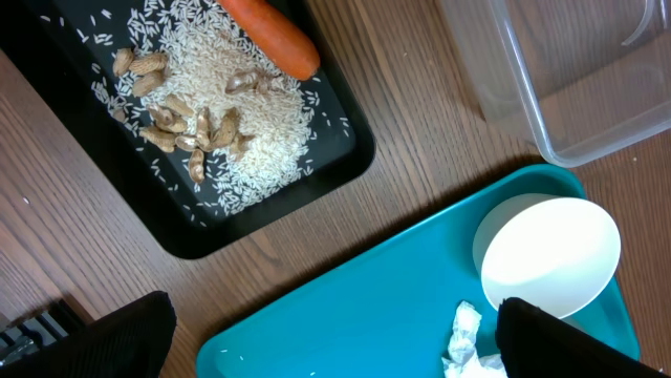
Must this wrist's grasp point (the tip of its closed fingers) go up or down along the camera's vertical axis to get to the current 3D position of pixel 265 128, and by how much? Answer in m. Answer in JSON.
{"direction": "up", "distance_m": 0.082}

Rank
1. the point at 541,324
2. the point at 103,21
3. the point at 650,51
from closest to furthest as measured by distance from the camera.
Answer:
the point at 541,324 → the point at 103,21 → the point at 650,51

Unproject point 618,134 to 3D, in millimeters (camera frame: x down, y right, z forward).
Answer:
(-34, 175, 209)

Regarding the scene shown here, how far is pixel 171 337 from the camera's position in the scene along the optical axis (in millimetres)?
96

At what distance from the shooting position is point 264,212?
29.6 centimetres

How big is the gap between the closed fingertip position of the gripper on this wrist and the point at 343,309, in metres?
0.26

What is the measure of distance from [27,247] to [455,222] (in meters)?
0.39

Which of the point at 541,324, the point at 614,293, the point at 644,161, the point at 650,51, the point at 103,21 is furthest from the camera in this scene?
the point at 614,293

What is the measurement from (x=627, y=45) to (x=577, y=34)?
1.84 inches

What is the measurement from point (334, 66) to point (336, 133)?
0.06m

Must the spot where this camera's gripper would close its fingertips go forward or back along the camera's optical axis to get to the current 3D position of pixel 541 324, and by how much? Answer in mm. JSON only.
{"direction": "back", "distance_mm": 19}

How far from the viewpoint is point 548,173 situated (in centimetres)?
30.1

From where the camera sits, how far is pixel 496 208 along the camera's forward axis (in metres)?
0.31

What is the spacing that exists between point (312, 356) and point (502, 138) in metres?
0.29

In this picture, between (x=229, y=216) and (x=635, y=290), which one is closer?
(x=229, y=216)

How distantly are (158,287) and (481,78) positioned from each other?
34.6cm

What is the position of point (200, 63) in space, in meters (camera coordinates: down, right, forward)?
(-0.096, -0.103, 0.257)

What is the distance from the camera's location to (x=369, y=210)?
0.31m

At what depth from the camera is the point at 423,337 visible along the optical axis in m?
0.36

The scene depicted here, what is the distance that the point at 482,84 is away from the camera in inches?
10.94

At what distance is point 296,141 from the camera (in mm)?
282

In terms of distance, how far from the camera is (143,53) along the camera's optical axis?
254mm

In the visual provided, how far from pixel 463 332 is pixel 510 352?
29.7cm

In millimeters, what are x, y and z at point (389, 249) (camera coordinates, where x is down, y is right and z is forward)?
(56, 50, 323)

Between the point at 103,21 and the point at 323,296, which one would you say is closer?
the point at 103,21

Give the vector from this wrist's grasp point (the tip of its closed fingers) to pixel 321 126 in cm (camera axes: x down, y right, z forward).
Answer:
(-8.6, -1.2, 18.6)

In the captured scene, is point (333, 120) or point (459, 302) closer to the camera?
point (333, 120)
